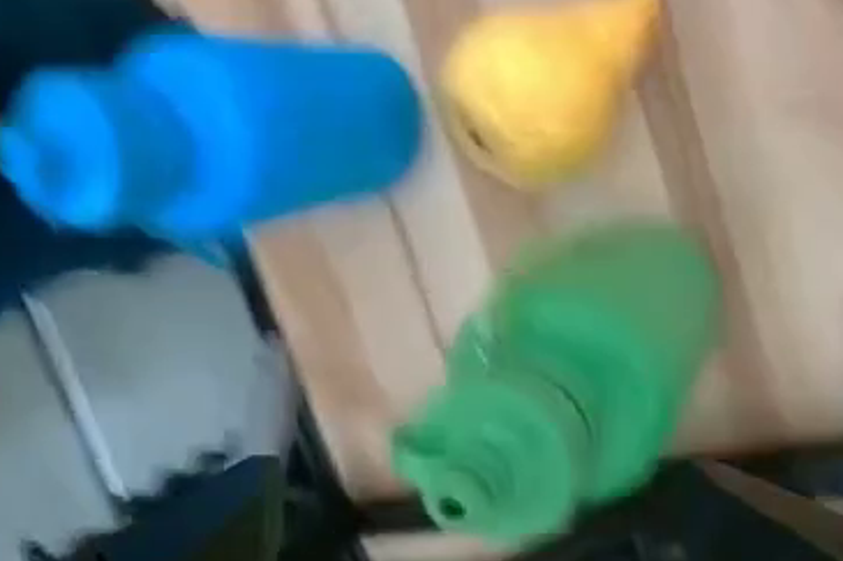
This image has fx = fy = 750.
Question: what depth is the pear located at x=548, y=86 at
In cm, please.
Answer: 27.0 cm

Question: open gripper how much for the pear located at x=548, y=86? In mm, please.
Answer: 76 mm

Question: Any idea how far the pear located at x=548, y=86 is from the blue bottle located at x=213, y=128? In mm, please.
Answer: 119 mm

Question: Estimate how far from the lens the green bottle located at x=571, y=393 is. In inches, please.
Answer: 7.5 in

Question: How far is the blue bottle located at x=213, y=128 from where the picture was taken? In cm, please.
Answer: 25.0 cm

